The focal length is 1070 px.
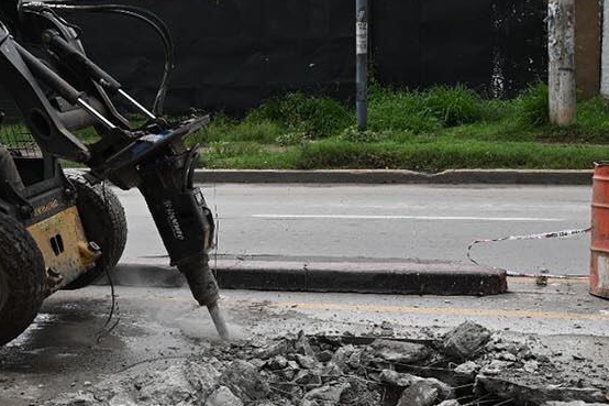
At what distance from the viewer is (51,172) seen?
6739mm

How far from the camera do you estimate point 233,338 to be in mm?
6233

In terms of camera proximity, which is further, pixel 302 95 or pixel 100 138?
pixel 302 95

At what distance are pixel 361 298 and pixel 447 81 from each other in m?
12.9

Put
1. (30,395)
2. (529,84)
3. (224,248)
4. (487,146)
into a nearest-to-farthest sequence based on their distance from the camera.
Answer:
(30,395) → (224,248) → (487,146) → (529,84)

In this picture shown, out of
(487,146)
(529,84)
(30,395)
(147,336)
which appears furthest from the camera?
(529,84)

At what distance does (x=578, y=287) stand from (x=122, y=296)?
3.17 metres

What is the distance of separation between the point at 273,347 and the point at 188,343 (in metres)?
0.56

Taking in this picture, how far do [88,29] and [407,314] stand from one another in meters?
14.8

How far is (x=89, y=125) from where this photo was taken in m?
5.69

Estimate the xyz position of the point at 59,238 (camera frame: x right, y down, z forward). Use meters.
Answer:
(-1.45, 0.21, 6.23)

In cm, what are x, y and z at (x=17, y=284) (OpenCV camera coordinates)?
(-151, 43, 551)

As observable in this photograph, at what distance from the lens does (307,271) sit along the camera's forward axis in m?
7.72

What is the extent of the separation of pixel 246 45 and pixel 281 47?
0.66 metres

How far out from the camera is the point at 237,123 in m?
20.0

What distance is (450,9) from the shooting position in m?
19.6

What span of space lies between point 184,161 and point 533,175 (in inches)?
369

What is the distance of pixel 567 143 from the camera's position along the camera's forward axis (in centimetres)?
1637

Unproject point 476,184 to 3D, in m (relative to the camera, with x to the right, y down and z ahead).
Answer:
(2.25, -0.25, 14.49)

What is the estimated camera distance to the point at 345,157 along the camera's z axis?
620 inches

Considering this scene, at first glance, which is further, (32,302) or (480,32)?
(480,32)

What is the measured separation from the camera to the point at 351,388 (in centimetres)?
539

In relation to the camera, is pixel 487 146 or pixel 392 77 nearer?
pixel 487 146
